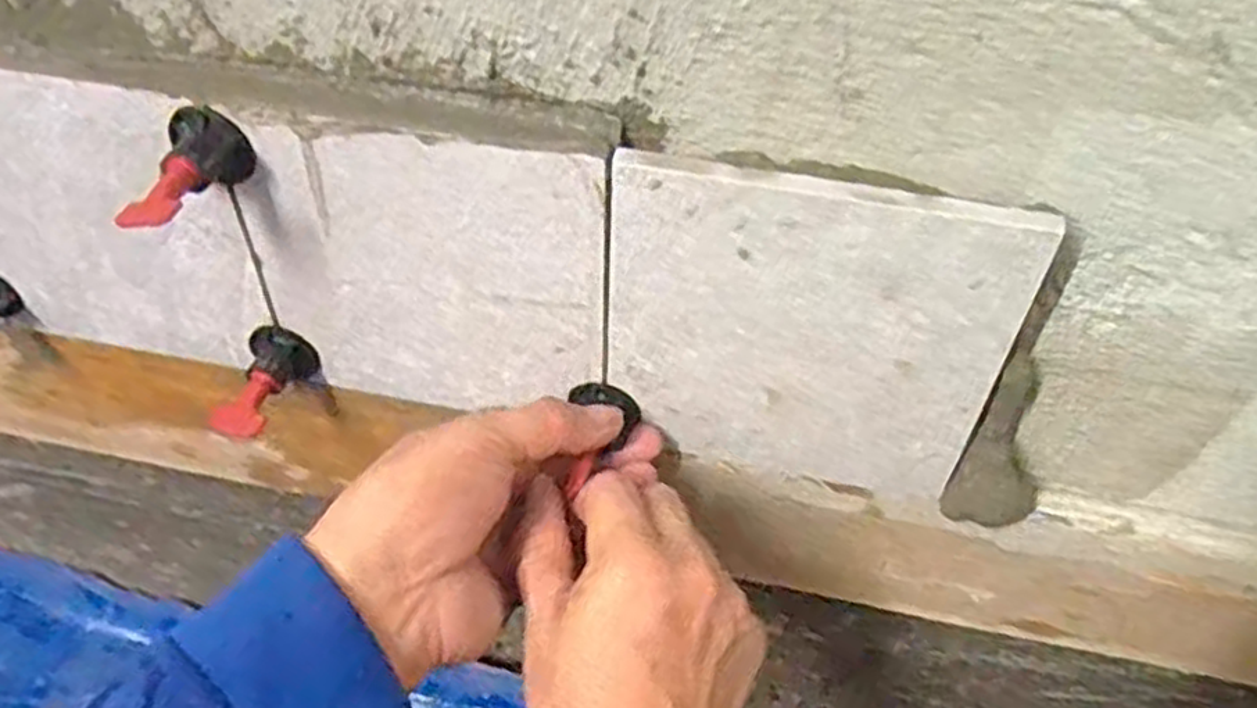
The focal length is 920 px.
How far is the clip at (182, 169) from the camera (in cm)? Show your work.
Endpoints: (203, 105), (135, 228)
Physical span ≈ 5.1 cm
Apparent span = √((203 - 135)² + (228 - 105)²) = 141 px
Distance = focal length × physical span / apparent span = 920 × 5.1 / 141 = 33.3 cm
